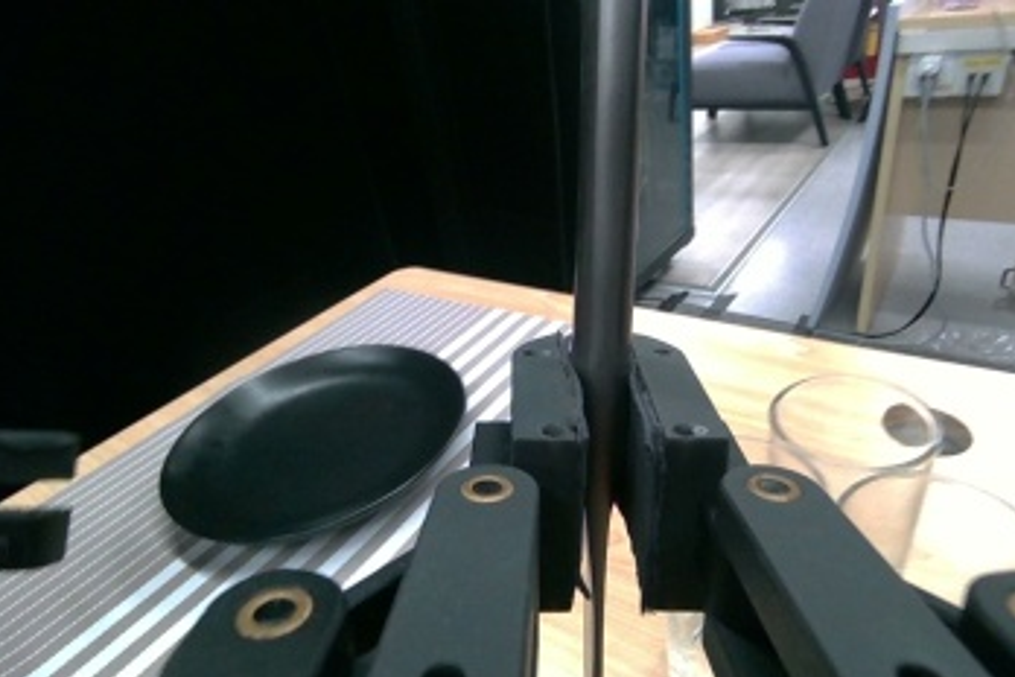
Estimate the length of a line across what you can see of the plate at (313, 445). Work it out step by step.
Real size ≈ 20.6 cm
Edge pixels: (157, 485), (462, 404)
Apparent size = √((462 − 157)² + (485 − 404)²) = 316 px
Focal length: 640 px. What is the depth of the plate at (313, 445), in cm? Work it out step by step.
Distance = focal length × real size / apparent size = 640 × 20.6 / 316 = 41.7 cm
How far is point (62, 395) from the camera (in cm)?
102.7
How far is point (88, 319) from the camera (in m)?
1.043
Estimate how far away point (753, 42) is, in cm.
293.0
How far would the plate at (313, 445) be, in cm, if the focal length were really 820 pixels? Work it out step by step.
Distance = focal length × real size / apparent size = 820 × 20.6 / 316 = 53.5 cm
